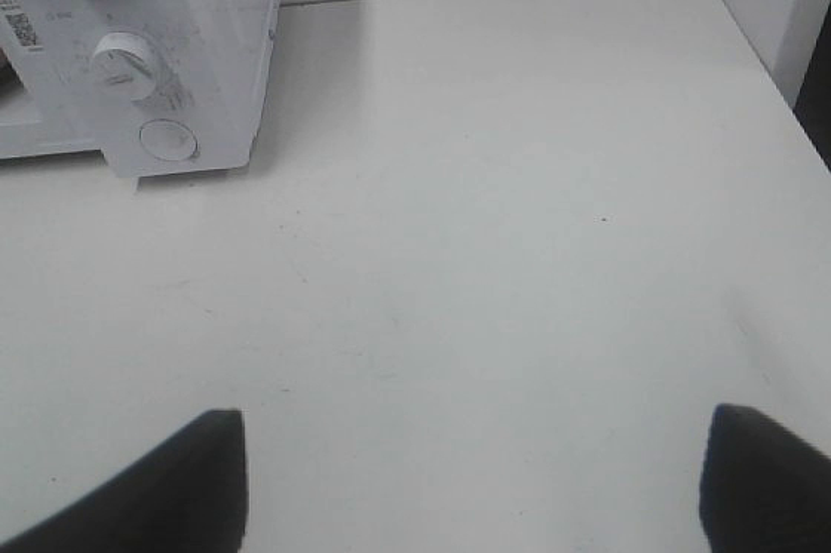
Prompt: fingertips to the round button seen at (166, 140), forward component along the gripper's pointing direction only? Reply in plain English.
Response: The remaining forward travel before the fingers are even with the round button seen at (166, 140) is 39.6cm.

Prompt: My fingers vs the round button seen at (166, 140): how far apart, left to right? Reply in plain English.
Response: The left/right gap between the gripper fingers and the round button seen at (166, 140) measures 19.6cm to the left.

